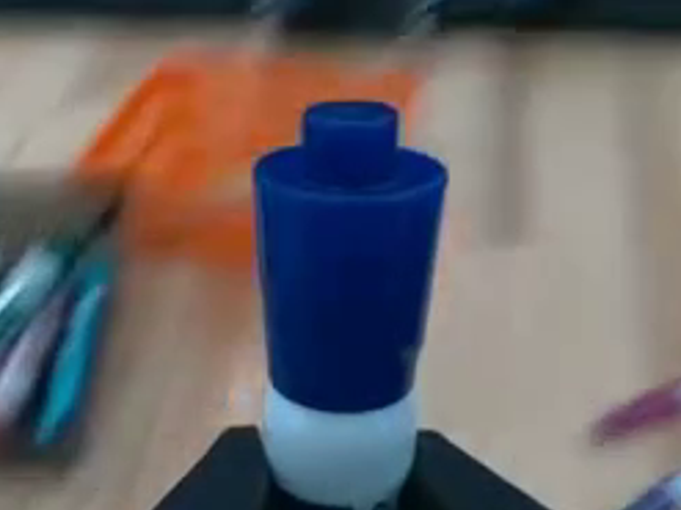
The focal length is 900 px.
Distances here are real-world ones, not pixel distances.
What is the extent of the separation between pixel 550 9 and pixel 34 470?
0.45 m

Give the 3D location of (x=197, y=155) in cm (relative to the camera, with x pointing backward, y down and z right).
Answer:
(-49.8, -5.5, -8.1)

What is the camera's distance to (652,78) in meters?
0.59

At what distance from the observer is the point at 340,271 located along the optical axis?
0.268 feet

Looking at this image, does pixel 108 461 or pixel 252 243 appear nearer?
pixel 108 461

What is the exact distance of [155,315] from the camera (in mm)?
441

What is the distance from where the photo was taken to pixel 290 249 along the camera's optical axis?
83 millimetres

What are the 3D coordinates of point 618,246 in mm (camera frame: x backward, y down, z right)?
(-473, -3, 141)

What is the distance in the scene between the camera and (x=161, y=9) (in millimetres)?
663

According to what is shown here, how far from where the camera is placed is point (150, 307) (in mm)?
446

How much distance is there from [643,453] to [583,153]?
0.21 m

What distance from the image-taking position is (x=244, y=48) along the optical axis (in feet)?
2.10

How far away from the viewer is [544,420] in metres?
0.39

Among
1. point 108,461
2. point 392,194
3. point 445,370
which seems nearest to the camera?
point 392,194

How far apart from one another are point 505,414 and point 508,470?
1.13 inches

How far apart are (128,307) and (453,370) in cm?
16.5

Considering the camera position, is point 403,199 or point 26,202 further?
point 26,202
